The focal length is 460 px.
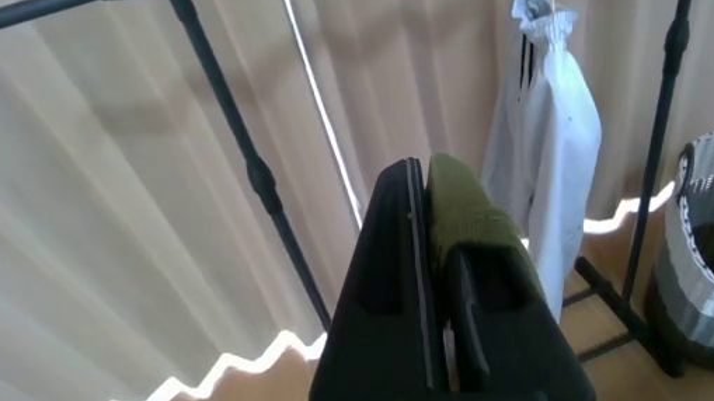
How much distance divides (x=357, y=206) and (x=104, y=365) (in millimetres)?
779

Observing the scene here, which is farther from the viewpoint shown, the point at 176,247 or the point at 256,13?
the point at 176,247

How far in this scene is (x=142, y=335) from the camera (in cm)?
119.0

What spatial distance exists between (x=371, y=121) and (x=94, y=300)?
0.744m

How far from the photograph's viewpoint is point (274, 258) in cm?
112.1

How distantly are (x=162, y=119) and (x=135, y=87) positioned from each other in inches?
2.72

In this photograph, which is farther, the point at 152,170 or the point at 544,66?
the point at 152,170

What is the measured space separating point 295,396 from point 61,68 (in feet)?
3.189

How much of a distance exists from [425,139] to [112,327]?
86.9 centimetres

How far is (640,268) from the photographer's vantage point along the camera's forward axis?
122.4 cm

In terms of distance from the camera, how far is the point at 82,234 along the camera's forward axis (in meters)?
0.969

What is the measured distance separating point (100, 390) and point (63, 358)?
0.168 m

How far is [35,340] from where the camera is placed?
111.8 centimetres

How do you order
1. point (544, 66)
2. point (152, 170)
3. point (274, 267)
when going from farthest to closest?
point (274, 267) > point (152, 170) > point (544, 66)

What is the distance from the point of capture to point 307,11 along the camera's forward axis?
784 mm

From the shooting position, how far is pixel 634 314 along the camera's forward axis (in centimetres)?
115.9

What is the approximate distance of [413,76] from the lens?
0.905 metres

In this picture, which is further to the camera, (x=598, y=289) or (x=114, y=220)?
(x=598, y=289)

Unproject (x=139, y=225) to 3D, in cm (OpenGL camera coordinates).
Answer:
(-44.5, -5.0, -98.1)

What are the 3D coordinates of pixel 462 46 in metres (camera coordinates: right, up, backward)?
(0.212, 0.307, -0.900)

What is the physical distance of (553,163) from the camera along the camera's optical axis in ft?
1.620

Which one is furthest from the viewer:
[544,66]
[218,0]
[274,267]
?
[274,267]

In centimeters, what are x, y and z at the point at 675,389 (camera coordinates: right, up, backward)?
(76.4, -45.4, -104.6)
